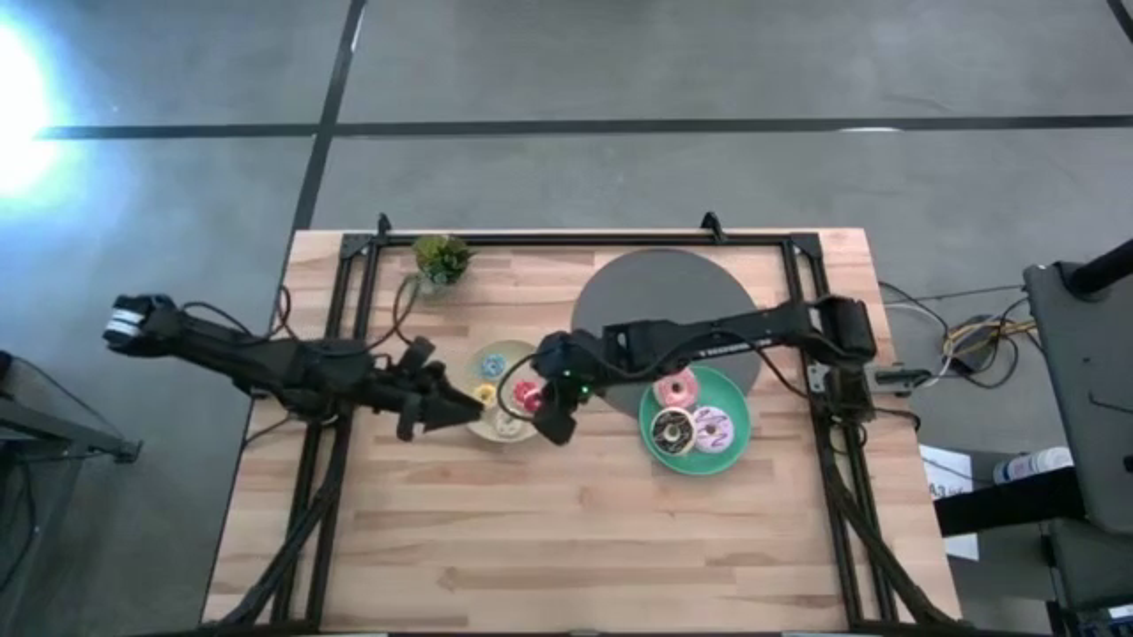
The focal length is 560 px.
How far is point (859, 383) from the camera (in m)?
0.831
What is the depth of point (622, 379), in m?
0.729
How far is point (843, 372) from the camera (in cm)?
78.7
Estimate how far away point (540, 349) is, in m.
0.821
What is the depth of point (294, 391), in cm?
75.9
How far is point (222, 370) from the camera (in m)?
0.844
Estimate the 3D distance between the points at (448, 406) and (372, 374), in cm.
11.5
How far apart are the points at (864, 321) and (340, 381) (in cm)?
65.0
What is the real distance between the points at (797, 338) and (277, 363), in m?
0.669
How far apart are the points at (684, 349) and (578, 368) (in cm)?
13.8
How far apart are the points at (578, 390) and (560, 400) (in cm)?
4.1
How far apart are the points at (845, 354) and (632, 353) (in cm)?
25.2
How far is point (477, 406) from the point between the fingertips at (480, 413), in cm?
1.6
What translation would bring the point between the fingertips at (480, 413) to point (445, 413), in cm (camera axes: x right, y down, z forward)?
-4.5, -0.5, -2.8
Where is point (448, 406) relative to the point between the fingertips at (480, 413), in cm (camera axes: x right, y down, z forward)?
-3.8, -1.5, -3.4
